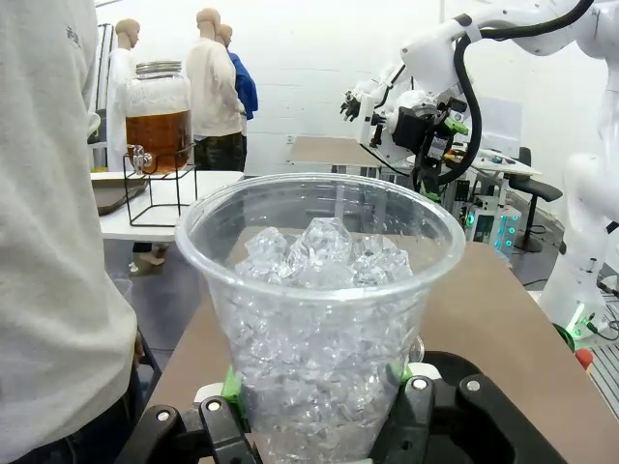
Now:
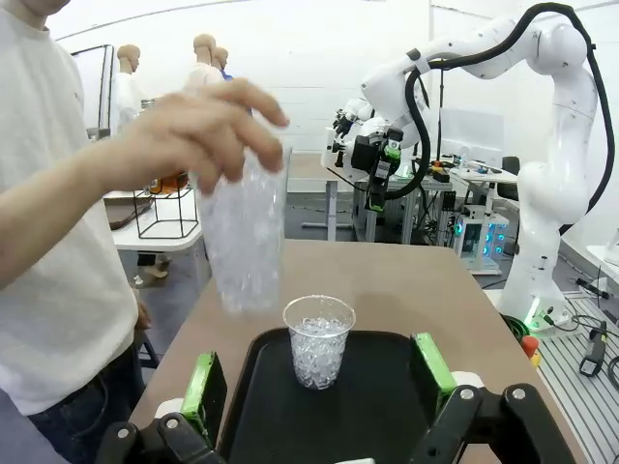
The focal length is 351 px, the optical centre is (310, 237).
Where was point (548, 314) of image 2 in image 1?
[591, 321]
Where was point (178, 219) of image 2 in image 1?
[176, 204]
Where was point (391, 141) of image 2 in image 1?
[453, 113]
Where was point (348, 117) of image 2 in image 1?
[359, 99]
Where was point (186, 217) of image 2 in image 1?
[185, 201]
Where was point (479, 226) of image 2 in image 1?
[491, 218]
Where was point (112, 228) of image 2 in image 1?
[100, 214]
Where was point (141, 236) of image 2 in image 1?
[133, 223]
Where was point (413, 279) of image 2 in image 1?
[454, 281]
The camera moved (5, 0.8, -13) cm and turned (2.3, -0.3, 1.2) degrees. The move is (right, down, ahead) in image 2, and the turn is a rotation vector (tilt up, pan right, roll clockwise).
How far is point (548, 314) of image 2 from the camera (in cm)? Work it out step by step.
Match in image 1: (591, 321)
Lens distortion: too large to triangulate
Depth ≈ 72.2 cm
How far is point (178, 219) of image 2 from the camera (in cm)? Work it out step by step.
Match in image 1: (176, 204)
Lens distortion: too large to triangulate
Depth ≈ 100.8 cm
